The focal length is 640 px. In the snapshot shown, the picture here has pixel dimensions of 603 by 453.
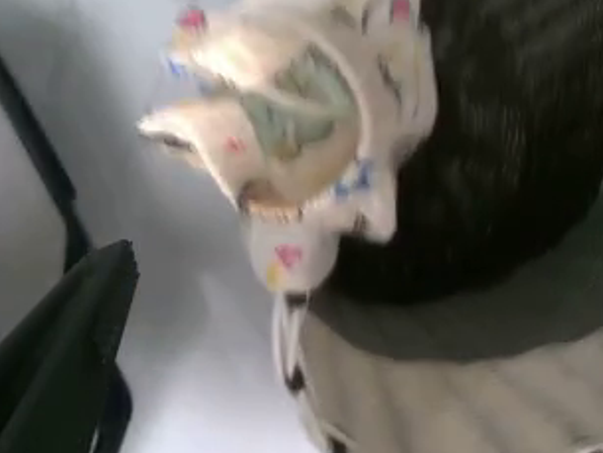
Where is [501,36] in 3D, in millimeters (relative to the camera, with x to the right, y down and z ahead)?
(217, -207, 703)

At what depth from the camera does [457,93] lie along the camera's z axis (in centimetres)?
73.3

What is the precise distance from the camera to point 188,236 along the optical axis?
2.248 feet

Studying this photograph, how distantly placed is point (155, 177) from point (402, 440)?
1.509ft

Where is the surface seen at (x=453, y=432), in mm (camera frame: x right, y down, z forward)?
(73, 99, 299)

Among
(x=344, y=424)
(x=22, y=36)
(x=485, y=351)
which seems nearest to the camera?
(x=344, y=424)

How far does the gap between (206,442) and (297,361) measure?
20.39 inches

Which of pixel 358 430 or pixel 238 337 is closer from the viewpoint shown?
pixel 358 430

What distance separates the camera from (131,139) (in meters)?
0.671

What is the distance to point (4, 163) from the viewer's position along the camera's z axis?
407 mm

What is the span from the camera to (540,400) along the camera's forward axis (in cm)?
32.5

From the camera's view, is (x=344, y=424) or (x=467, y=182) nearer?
(x=344, y=424)

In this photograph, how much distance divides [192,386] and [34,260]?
332 millimetres

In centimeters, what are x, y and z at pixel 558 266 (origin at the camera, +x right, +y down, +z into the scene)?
(21.4, 3.3, 52.4)

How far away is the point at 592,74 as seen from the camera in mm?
635

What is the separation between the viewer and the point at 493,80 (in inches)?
28.45

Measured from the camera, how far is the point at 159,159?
676mm

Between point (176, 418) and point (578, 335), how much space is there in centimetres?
47.2

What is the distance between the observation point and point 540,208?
0.639 m

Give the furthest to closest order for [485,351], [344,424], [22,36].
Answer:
1. [22,36]
2. [485,351]
3. [344,424]

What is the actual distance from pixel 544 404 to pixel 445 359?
8.5 cm

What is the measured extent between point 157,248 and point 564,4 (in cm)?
48.3
